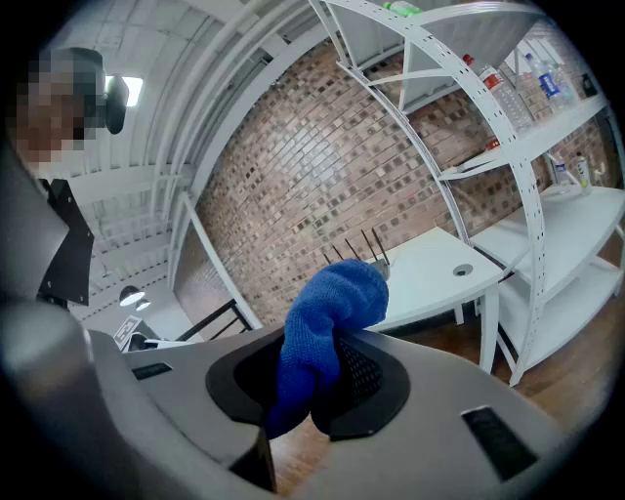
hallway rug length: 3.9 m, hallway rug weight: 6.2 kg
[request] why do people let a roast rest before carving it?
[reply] resting lets the juices settle back into the meat so less runs out when you cut it.
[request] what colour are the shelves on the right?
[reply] the shelves are white.
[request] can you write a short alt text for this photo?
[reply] a fisheye view from a gripper in a room with a brick wall, a white table and white metal shelves.
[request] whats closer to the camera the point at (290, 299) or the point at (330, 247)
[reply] It's the point at (330, 247).
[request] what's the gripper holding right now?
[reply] it's holding a bunched-up blue cloth between its jaws.
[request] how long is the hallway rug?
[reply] 3.9 m
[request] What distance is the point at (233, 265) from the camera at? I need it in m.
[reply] 1.74 m or so.
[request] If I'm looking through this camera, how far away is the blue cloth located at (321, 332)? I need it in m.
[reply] Around 0.08 m.
